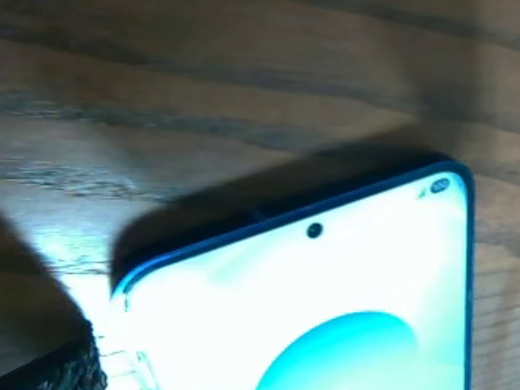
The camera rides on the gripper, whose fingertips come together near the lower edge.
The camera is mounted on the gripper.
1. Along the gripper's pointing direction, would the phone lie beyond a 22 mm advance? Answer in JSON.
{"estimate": false}
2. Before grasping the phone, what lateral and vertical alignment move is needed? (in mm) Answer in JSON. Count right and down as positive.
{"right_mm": -7, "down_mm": -3}
